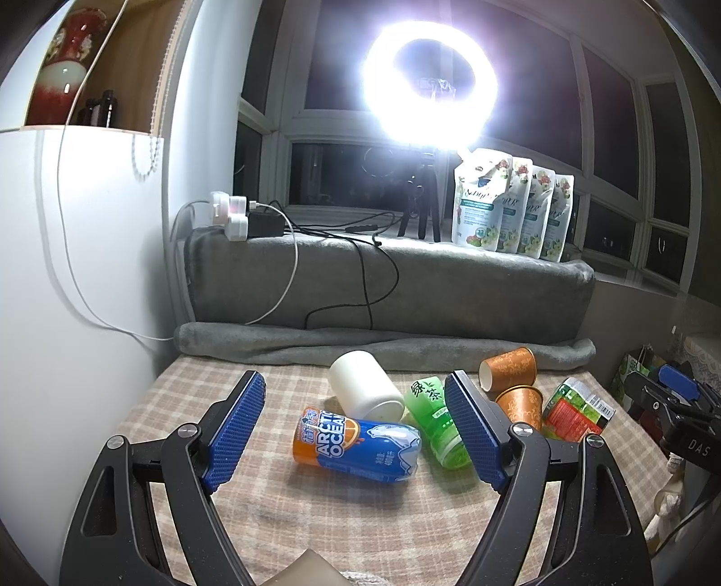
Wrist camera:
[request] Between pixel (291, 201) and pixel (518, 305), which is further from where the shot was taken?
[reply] pixel (291, 201)
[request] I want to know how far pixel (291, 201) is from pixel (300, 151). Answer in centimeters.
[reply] roughly 23.1 cm
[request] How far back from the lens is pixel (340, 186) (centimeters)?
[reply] roughly 114.9 cm
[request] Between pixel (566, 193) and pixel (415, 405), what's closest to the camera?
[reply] pixel (415, 405)
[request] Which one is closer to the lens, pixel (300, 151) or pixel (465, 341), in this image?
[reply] pixel (465, 341)
